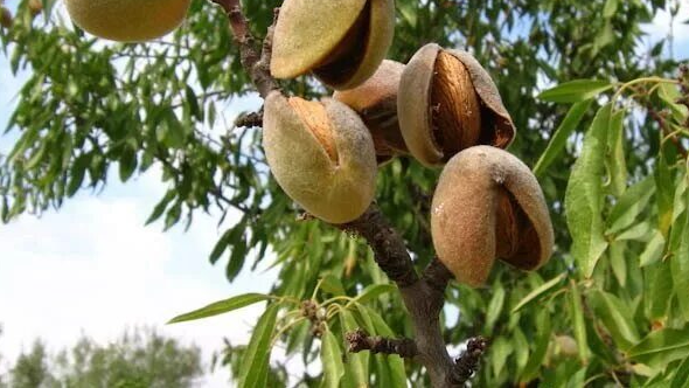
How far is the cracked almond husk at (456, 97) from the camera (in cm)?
30.7
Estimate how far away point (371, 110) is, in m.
0.319
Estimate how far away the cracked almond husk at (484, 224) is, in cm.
27.6
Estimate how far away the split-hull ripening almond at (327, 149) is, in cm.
27.2
